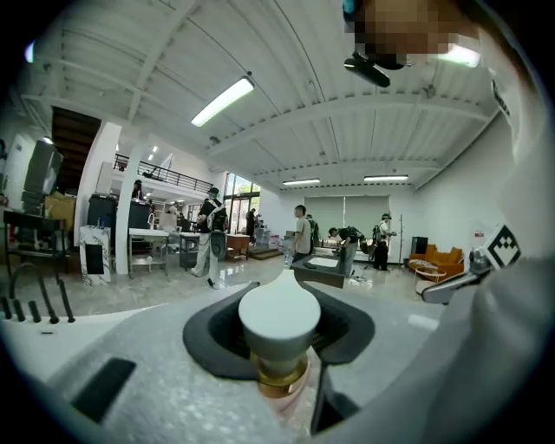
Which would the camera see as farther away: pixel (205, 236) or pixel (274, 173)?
pixel (274, 173)

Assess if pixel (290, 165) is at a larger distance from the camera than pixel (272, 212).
no

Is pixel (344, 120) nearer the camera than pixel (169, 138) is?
yes

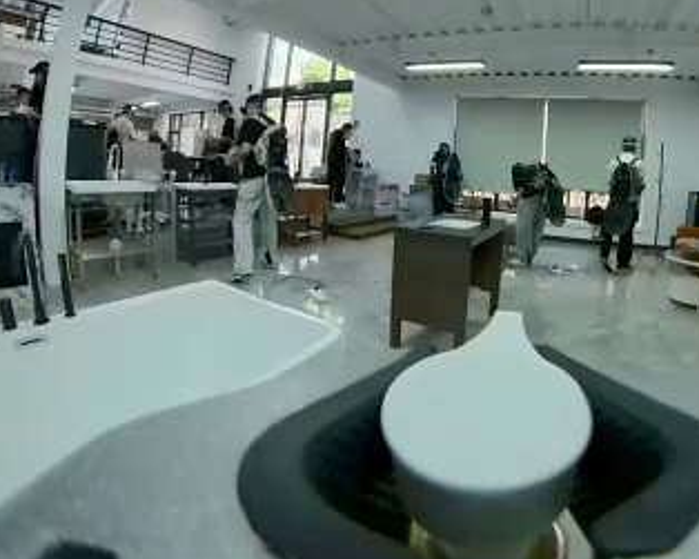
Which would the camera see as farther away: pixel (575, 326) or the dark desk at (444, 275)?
pixel (575, 326)

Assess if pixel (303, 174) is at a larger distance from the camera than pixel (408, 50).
yes

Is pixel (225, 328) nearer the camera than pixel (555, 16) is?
yes

